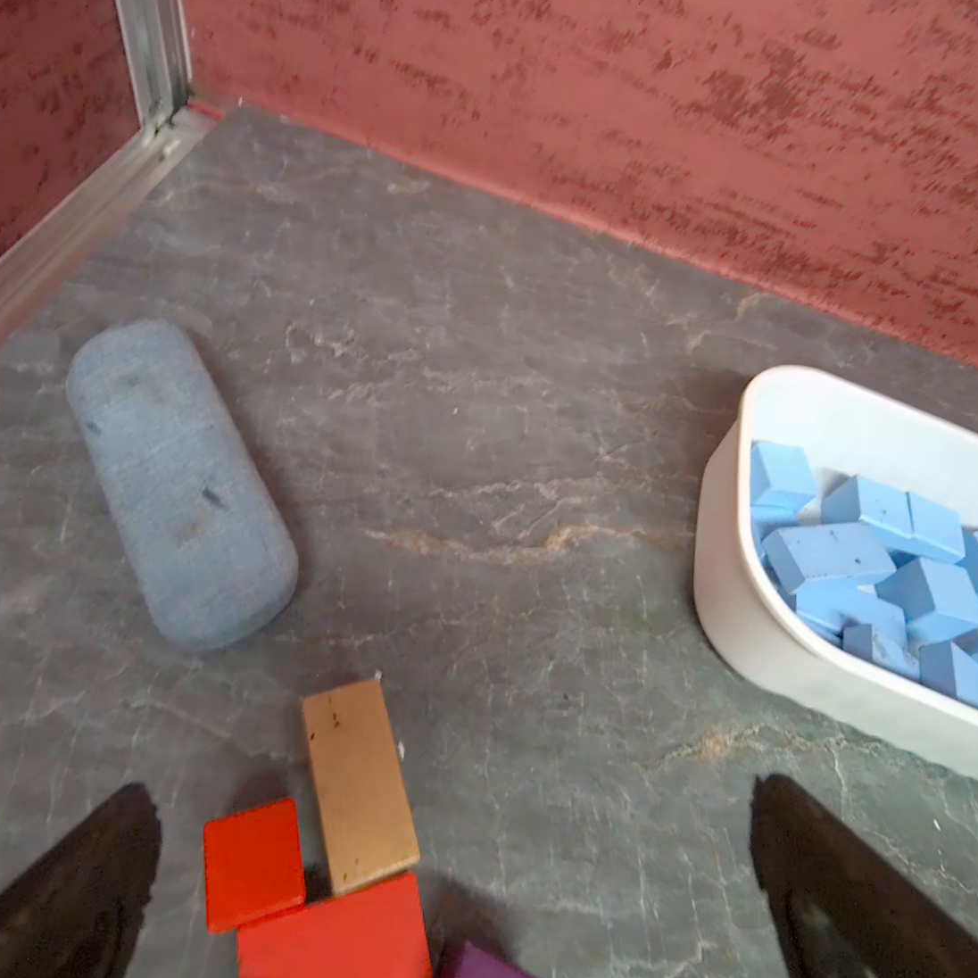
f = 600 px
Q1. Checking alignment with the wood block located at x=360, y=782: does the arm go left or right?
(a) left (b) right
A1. a

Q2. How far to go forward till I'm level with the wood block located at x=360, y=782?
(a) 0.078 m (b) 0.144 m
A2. a

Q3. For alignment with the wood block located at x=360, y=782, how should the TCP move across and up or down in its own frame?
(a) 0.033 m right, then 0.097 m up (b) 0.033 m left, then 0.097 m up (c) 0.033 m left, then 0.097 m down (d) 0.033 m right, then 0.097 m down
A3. c

